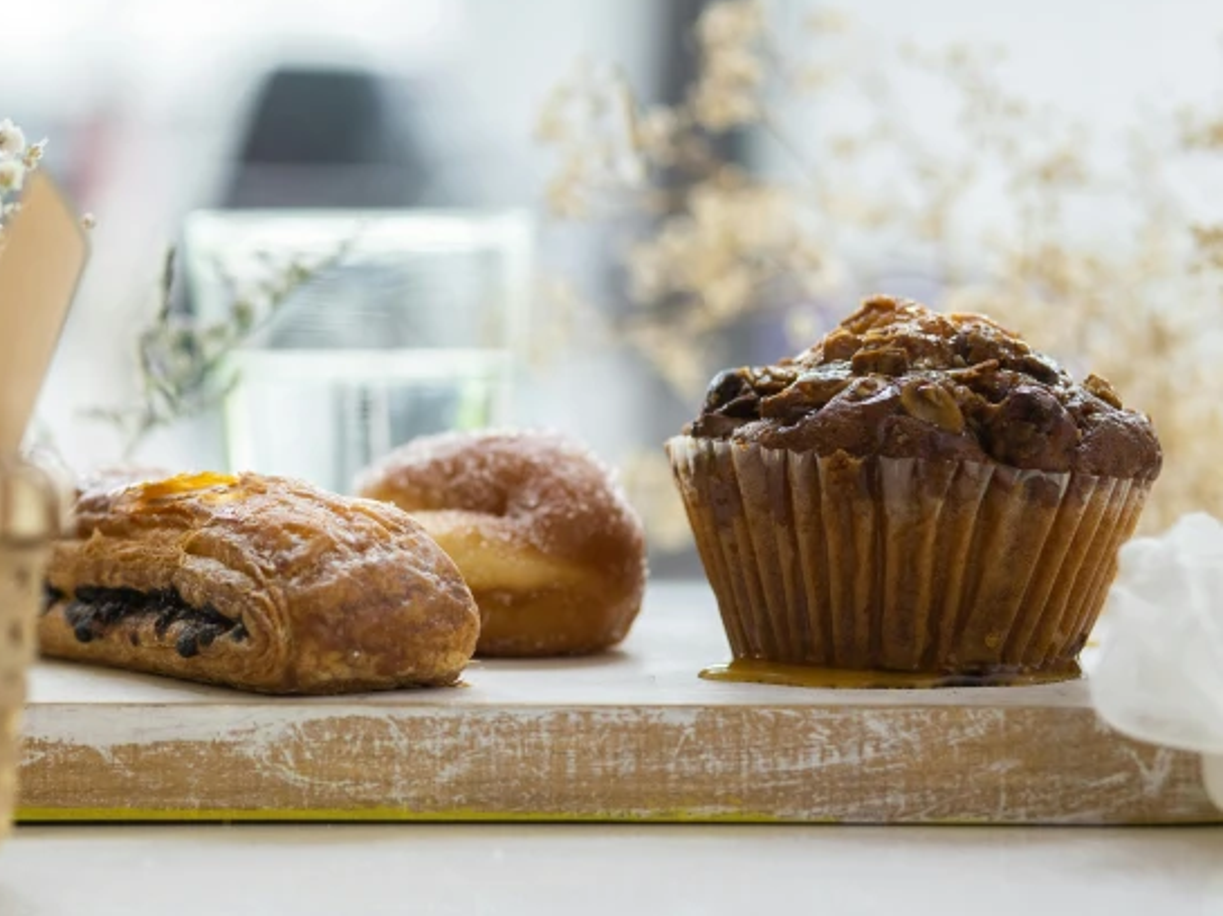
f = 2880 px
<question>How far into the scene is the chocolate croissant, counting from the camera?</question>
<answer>approximately 528 millimetres</answer>
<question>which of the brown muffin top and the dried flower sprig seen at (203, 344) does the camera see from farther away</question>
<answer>the dried flower sprig</answer>
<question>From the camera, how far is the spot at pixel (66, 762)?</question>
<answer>approximately 502 millimetres</answer>
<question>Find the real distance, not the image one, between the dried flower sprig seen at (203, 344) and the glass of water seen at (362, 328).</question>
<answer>approximately 39 millimetres</answer>
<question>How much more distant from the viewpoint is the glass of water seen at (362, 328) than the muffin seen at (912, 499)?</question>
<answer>approximately 135 millimetres</answer>
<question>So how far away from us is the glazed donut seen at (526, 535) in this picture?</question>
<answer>approximately 600 millimetres</answer>
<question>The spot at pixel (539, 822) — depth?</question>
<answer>approximately 505 millimetres</answer>
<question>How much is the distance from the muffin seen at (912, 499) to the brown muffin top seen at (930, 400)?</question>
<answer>approximately 19 millimetres</answer>
